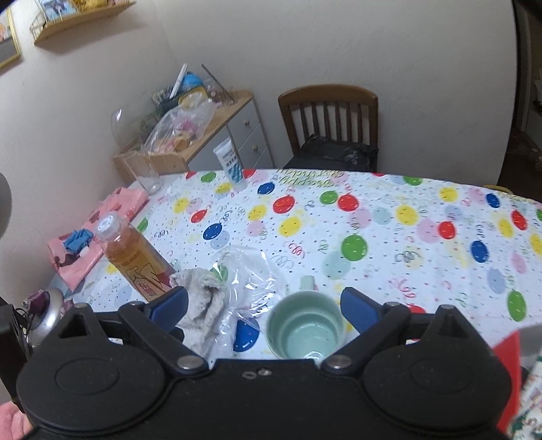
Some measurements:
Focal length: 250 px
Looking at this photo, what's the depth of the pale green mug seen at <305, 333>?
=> roughly 299 millimeters
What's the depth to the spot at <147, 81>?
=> roughly 881 millimeters
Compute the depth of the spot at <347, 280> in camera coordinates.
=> roughly 349 millimeters
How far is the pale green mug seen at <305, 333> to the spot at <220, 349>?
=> roughly 116 millimeters
